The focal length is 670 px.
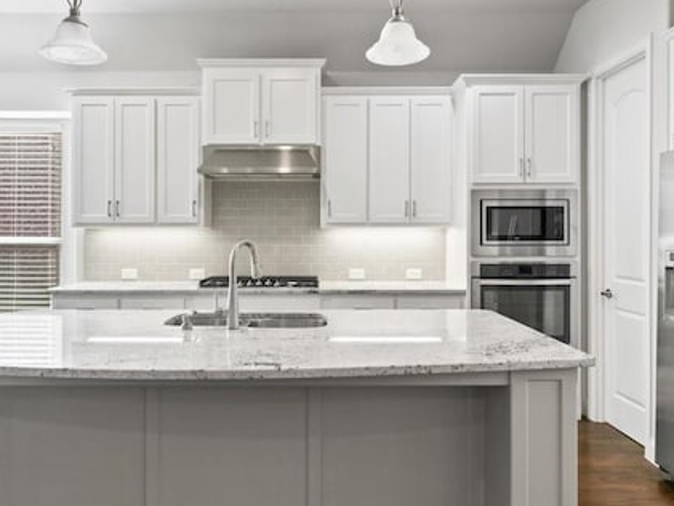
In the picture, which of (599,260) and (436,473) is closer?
(436,473)

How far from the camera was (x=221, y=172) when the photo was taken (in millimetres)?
4639

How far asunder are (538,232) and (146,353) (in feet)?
10.6

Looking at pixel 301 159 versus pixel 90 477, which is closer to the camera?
pixel 90 477

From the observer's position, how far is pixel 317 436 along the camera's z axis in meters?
2.42

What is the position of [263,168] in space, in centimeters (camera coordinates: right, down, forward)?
(-52, -59, 465)

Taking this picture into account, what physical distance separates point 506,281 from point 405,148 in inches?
46.5

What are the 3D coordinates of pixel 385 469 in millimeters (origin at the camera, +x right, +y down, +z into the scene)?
(173, 781, 2442)

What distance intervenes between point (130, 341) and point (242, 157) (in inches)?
102

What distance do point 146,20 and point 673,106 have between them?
3567 mm

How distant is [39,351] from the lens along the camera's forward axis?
2105 mm

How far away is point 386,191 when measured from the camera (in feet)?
15.9

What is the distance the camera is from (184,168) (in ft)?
15.8

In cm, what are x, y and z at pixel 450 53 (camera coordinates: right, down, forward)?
(87, -152, 507)

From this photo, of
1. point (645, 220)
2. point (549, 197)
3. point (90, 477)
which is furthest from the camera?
point (549, 197)

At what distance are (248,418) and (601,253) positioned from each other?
3049 mm

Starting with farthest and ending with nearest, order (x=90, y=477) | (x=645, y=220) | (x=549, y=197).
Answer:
(x=549, y=197), (x=645, y=220), (x=90, y=477)

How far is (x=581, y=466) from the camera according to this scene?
3714 mm

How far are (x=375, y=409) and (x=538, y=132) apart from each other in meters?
2.84

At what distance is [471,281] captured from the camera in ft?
15.0

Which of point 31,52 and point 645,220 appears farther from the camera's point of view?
point 31,52

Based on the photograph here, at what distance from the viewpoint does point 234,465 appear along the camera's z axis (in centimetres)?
242

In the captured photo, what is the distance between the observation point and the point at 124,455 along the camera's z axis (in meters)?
2.40
